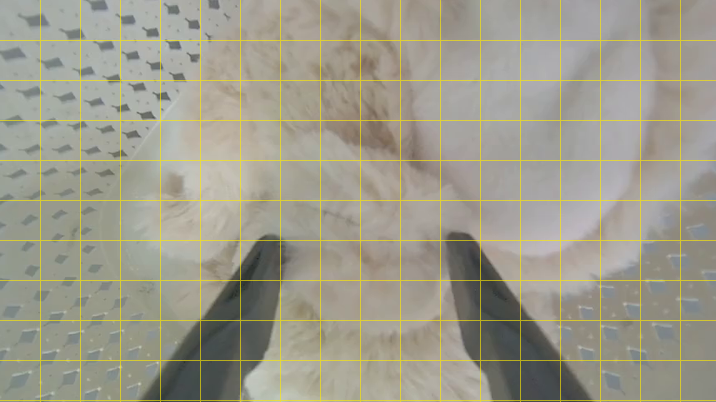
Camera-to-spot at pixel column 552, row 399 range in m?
0.061 meters
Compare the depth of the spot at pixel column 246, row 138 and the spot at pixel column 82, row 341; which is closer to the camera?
the spot at pixel column 246, row 138
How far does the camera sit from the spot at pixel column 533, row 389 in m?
0.063 meters
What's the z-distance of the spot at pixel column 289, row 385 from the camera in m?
0.120 meters
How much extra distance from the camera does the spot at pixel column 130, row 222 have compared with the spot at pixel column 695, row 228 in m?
0.103 meters
